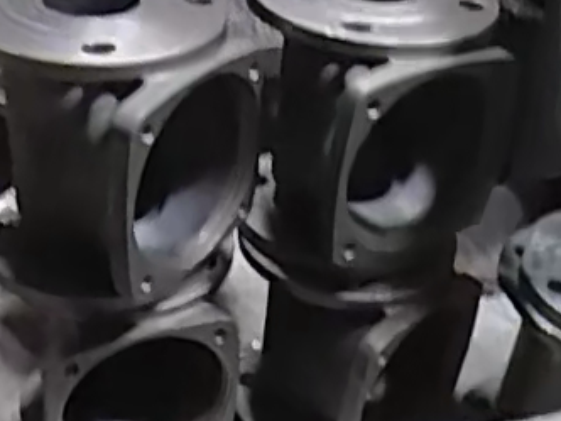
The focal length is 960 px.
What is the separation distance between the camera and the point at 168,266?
2.276 feet

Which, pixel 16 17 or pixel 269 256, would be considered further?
pixel 269 256

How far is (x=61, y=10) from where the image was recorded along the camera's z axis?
60.8 cm

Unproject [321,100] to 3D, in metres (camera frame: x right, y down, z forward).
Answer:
(0.029, -0.076, 0.679)

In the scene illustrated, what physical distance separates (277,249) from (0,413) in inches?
12.57

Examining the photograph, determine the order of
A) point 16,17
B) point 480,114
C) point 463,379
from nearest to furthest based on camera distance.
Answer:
point 16,17 → point 480,114 → point 463,379

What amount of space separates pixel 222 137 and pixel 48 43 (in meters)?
0.147

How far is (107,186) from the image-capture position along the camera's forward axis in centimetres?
62.0

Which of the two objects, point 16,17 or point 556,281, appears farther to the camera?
point 556,281

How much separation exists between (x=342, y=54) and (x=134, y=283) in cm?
20.5

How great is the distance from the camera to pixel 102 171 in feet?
2.017

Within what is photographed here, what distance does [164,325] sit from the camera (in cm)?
70.7

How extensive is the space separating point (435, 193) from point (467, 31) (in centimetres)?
13.8

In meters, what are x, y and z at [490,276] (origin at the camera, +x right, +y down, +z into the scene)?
(0.227, 0.071, 1.039)

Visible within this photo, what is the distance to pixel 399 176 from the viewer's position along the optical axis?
0.785 meters

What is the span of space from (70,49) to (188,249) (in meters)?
0.173

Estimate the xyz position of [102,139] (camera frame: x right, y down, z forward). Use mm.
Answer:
(-110, -44, 594)

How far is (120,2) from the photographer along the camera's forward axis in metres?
0.633

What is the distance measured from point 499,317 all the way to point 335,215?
1.415 ft

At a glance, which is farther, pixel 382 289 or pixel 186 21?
pixel 382 289

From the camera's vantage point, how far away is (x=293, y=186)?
742 millimetres

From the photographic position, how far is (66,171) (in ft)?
2.118

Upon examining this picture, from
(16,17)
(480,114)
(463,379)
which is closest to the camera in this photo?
(16,17)
